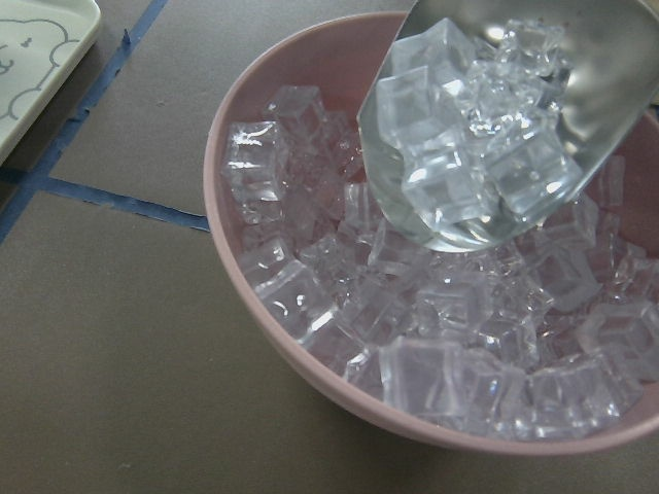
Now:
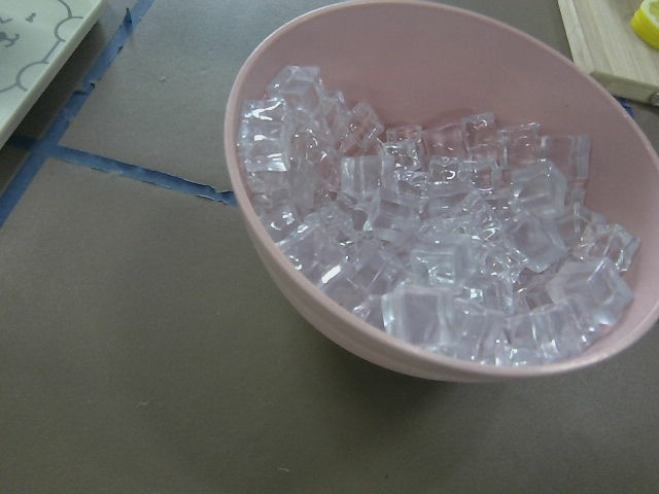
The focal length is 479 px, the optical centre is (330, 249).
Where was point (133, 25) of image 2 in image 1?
[131, 46]
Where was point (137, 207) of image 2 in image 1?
[128, 242]
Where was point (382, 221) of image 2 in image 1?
[388, 255]
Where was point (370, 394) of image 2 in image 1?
[377, 452]
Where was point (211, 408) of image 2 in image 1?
[200, 468]
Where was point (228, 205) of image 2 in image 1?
hidden
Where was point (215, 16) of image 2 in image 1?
[217, 34]
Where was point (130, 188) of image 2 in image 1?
[121, 222]
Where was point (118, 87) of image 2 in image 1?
[114, 113]
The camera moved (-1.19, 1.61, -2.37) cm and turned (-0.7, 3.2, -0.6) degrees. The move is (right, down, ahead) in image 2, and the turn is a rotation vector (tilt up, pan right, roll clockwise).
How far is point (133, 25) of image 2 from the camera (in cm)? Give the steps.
Match in image 1: (131, 46)
Lens distortion: small
With the camera's turn undone = (131, 46) rotated by (0.7, -3.2, 0.6) degrees = (100, 32)
Parallax in x = 100 - 133 = -33 px
Pixels from centre = 100 - 330 = -230 px
Depth = (focal length * move right - pixels from centre * move ahead) / parallax = (479 * (-1.19) - (-230) * (-2.37)) / (-33) = (-570.01 - 545.1) / (-33) = -1115.11 / (-33) = 33.8 cm
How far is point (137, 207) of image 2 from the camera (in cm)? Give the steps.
Match in image 1: (128, 242)
Lens distortion: small
With the camera's turn undone = (128, 242) rotated by (0.7, -3.2, 0.6) degrees = (96, 234)
Parallax in x = 96 - 137 = -41 px
Pixels from centre = 96 - 330 = -234 px
Depth = (focal length * move right - pixels from centre * move ahead) / parallax = (479 * (-1.19) - (-234) * (-2.37)) / (-41) = (-570.01 - 554.58) / (-41) = -1124.59 / (-41) = 27.4 cm
